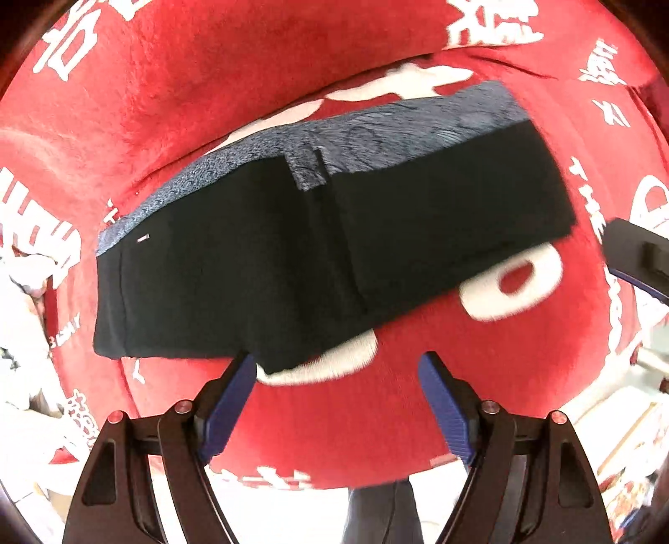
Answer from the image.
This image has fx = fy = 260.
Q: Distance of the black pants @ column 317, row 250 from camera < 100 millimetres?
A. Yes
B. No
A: B
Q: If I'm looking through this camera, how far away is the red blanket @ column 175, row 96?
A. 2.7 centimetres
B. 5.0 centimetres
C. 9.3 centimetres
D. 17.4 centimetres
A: D
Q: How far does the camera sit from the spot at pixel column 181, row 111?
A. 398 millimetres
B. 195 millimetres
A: B
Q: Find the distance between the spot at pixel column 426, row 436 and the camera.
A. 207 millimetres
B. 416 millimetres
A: A
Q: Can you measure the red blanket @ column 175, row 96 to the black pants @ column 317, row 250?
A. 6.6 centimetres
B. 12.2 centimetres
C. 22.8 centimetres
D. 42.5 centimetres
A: C
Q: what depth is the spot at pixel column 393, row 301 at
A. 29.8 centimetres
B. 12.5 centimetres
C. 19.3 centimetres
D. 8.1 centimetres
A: C
